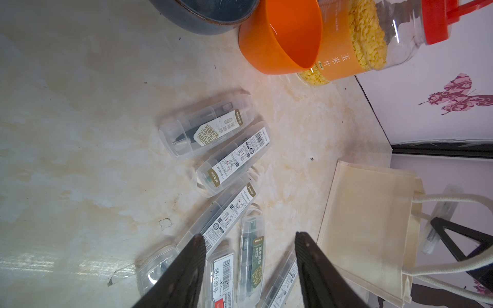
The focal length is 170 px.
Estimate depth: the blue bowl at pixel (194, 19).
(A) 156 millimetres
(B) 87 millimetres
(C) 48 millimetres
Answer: A
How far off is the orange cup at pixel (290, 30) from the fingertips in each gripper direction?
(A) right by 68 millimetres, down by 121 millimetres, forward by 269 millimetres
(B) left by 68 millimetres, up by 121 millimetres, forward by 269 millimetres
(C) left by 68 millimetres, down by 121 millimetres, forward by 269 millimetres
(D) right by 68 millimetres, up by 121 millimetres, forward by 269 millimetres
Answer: D
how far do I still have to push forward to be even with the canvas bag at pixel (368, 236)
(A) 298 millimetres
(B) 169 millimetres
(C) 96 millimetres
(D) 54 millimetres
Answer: B
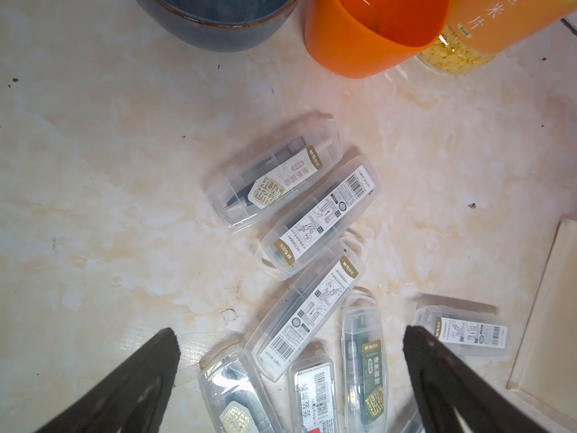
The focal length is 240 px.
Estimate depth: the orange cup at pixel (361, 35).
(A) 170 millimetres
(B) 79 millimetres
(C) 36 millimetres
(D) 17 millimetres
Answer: A
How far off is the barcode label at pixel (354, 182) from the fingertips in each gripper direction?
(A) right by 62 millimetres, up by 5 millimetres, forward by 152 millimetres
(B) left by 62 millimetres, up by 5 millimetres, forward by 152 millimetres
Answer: A
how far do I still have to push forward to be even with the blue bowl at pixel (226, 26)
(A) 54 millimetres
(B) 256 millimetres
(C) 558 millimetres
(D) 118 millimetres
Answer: D
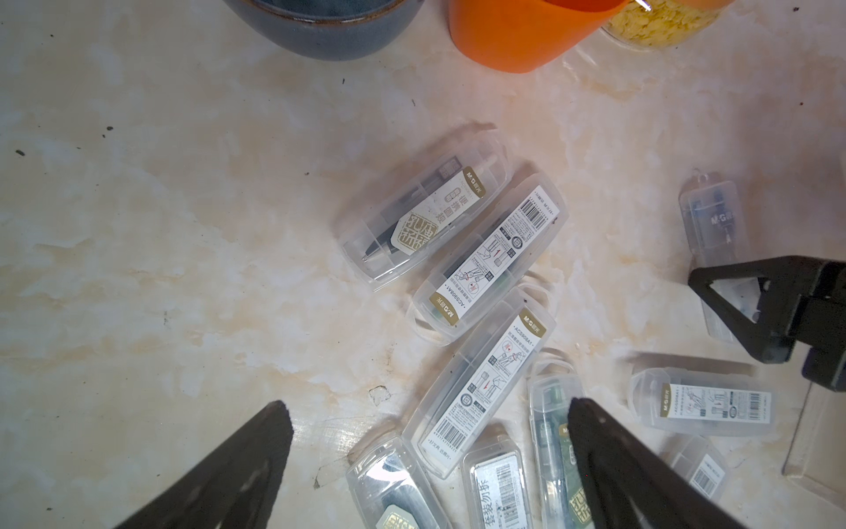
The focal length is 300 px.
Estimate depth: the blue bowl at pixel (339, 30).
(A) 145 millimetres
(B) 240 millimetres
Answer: A
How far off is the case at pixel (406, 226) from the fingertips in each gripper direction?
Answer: left by 13 millimetres, up by 16 millimetres, forward by 117 millimetres
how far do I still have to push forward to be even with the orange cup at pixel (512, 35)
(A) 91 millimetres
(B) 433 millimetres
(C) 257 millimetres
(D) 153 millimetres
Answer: D
